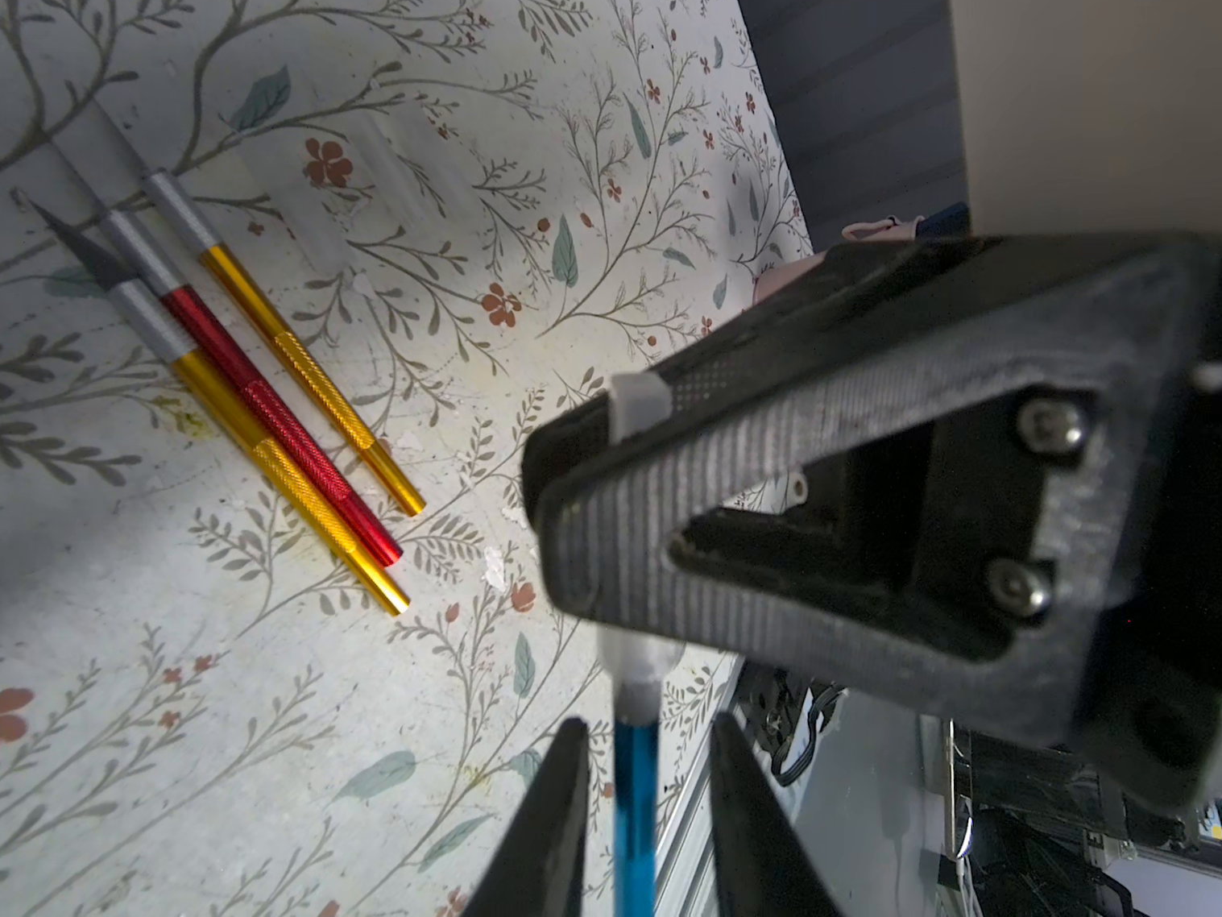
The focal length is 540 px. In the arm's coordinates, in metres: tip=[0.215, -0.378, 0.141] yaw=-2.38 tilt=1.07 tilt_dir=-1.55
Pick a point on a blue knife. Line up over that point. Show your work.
Blue knife: pixel (637, 789)
Spot straight below the gripper: (348, 667)
Error right in the picture ≈ -0.013 m (measured parallel to the ground, though from here the point appears right of the landing spot)
Error up in the picture ≈ -0.002 m
Picture right, in the arm's axes = (cos(yaw), sin(yaw)) = (cos(-2.38), sin(-2.38)) = (-0.724, -0.690)
Picture up, in the arm's axes = (-sin(yaw), cos(yaw)) = (0.690, -0.724)
Move = error right * picture right + error up * picture up = -0.013 * (-0.724, -0.690) + (-0.002) * (0.690, -0.724) = (0.008, 0.010) m
Target = tip + move = (0.215, -0.378) + (0.008, 0.010) = (0.223, -0.368) m
Distance to move = sqrt(0.008^2 + 0.010^2) = 0.013 m
Lined up already (within 0.02 m)? 0.013 < 0.02, so yes
